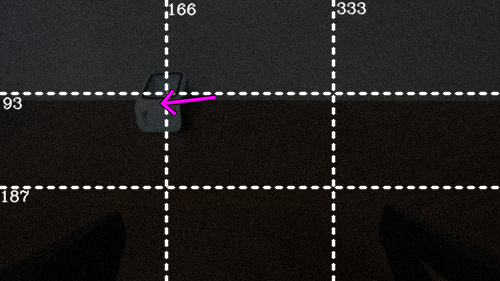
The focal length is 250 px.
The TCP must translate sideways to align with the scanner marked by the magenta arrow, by 0.157 meters left.
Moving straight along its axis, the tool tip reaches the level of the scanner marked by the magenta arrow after 0.374 meters.
